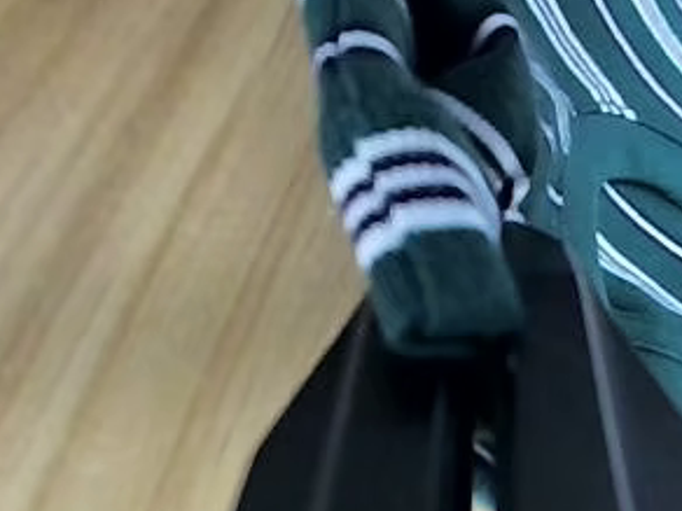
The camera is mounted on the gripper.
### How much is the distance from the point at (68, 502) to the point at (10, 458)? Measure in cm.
approx. 1.1 centimeters

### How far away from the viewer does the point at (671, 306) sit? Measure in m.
approx. 0.186 meters

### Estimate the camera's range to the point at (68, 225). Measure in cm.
approx. 12.0 centimeters

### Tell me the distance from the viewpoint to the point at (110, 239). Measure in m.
approx. 0.124 meters

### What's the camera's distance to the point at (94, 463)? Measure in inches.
approx. 4.5 inches

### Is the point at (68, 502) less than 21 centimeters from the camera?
yes

